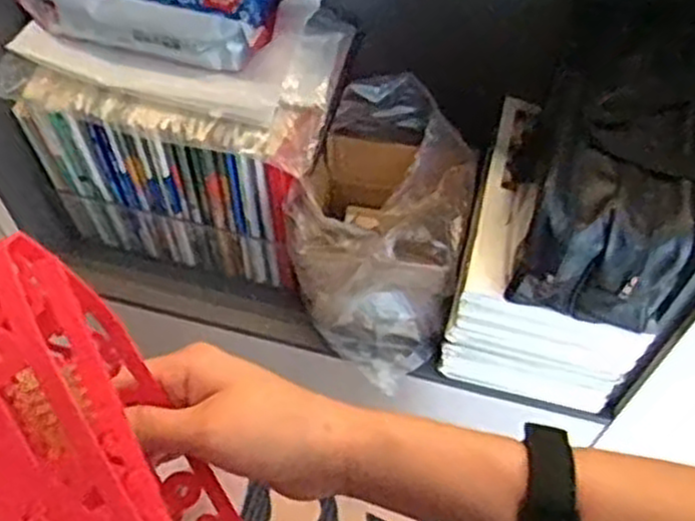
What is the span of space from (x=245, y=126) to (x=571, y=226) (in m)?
0.380

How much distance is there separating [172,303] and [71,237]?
162 mm

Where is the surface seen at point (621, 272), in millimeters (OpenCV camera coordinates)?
(252, 10, 725)

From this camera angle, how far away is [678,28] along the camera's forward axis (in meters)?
0.797

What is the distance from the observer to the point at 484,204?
3.079ft

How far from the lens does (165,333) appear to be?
109.4 centimetres

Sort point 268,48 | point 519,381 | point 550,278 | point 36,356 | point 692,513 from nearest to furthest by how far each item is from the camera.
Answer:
1. point 36,356
2. point 692,513
3. point 550,278
4. point 268,48
5. point 519,381

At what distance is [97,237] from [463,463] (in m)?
0.870

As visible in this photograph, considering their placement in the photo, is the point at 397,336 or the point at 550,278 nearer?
the point at 550,278

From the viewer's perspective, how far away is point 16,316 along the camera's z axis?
285 mm

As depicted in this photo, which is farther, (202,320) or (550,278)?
(202,320)

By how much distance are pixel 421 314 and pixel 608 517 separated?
657mm

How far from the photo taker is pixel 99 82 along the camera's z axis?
904 millimetres

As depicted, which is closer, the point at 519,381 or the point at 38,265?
the point at 38,265

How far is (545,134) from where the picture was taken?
2.849 ft

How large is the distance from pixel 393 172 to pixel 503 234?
0.600 feet

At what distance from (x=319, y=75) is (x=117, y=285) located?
423 millimetres

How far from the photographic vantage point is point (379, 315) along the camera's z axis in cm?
100.7

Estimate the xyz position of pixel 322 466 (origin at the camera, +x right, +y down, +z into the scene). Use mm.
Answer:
(-11, 95, 374)

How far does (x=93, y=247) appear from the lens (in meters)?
1.126

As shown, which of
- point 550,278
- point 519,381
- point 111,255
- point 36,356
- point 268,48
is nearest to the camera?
point 36,356

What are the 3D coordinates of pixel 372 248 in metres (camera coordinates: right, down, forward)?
(0.029, -0.013, 0.891)

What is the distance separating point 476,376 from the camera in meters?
1.023
